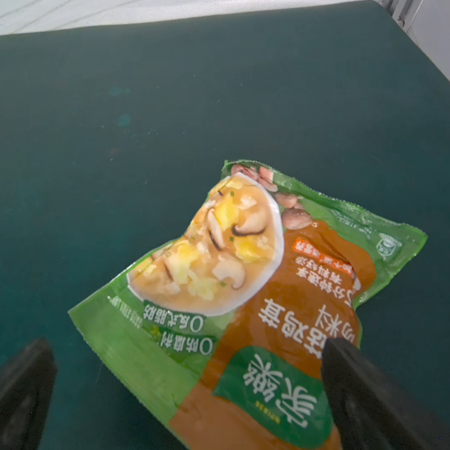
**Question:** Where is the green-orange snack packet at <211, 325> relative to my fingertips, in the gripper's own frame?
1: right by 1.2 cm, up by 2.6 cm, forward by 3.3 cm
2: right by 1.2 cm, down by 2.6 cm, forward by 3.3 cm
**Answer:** 2: right by 1.2 cm, down by 2.6 cm, forward by 3.3 cm

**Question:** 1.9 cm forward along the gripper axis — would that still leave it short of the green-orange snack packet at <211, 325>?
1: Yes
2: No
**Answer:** 1: Yes

